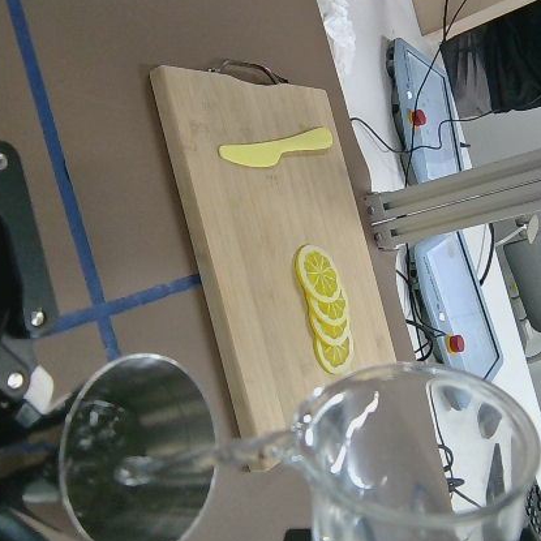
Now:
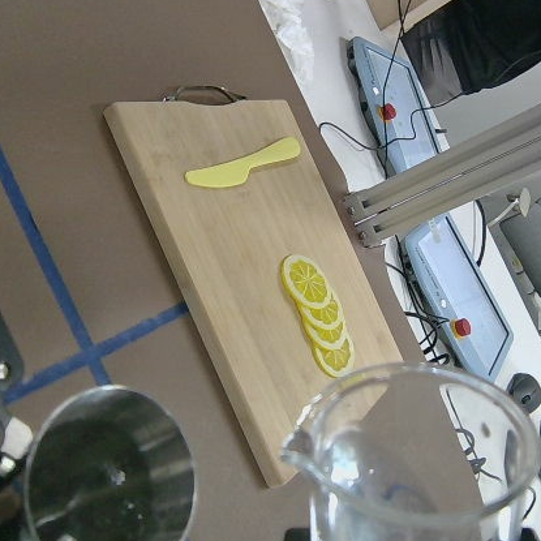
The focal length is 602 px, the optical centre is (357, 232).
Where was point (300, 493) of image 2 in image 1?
[280, 482]
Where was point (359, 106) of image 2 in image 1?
[390, 107]
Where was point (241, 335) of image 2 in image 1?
[248, 316]
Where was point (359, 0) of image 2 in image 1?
[406, 2]
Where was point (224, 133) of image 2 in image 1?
[262, 113]
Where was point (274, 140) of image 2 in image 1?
[308, 128]
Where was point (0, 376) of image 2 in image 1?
[35, 322]
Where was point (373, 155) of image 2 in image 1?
[396, 158]
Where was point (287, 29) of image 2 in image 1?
[333, 19]
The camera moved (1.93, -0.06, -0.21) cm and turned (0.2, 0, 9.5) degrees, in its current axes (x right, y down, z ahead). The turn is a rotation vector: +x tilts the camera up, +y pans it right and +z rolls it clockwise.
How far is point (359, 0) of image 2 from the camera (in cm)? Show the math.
Same point in image 1: (406, 2)
Lens distortion: small
Without the rotation = (406, 2) rotated by (-0.2, 0, -9.5) degrees = (368, -1)
Disparity in x = 368 - 359 = 9 px, too small to triangulate
Depth ~ 127.2 cm
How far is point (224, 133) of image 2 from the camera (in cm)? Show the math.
Same point in image 1: (262, 113)
Lens distortion: small
Without the rotation = (262, 113) rotated by (-0.2, 0, -9.5) degrees = (244, 132)
Disparity in x = 244 - 224 = 20 px
Pixels from centre = 244 - 357 = -113 px
Depth = (focal length * move right - pixels from centre * move ahead) / disparity = (602 * 1.93 - (-113) * (-0.21)) / 20 = (1161.86 - 23.73) / 20 = 1138.13 / 20 = 56.9 cm
